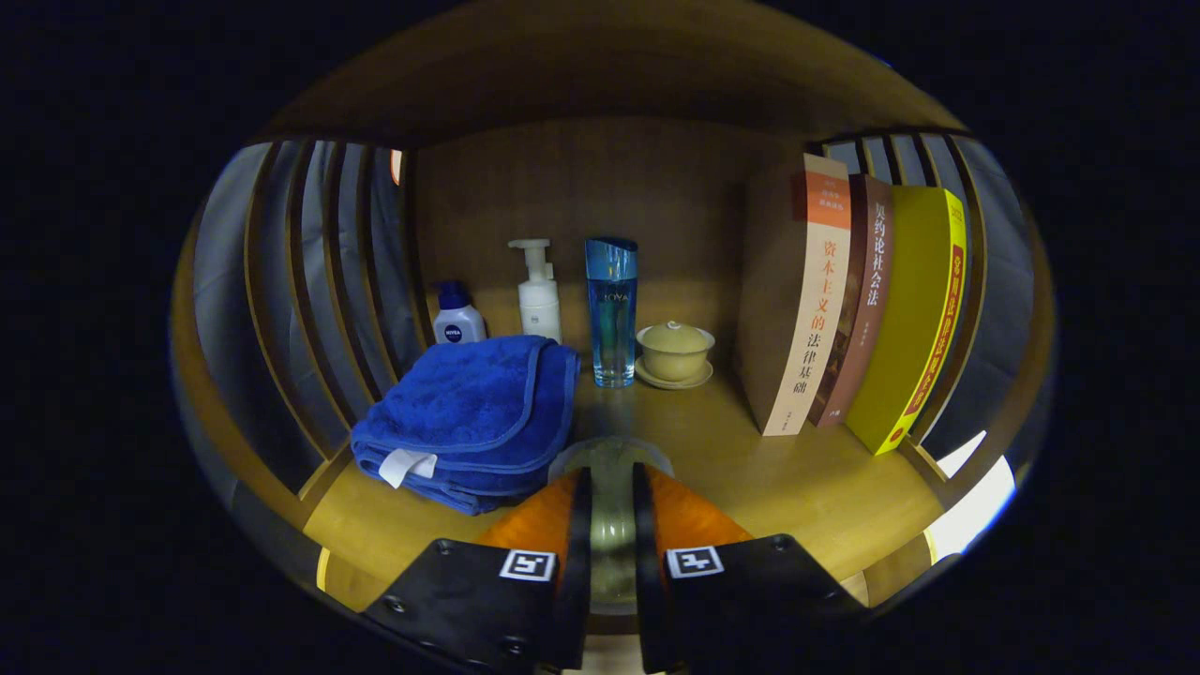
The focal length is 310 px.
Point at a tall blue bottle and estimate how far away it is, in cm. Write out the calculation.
Location: (612, 314)
Endpoints: (589, 313), (635, 313)
Apparent span = 635 - 589 = 46 px
Actual span: about 4.9 cm
Distance from the camera = focal length * actual span / apparent span = 310 * 4.9 / 46 = 33.0 cm
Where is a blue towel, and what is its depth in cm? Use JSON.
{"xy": [473, 417], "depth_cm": 19.9}
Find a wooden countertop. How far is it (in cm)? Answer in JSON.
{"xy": [797, 477], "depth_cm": 19.8}
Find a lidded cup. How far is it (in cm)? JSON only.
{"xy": [674, 349], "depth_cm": 31.4}
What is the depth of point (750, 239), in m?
0.314
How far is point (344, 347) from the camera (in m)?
0.226
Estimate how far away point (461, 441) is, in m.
0.185
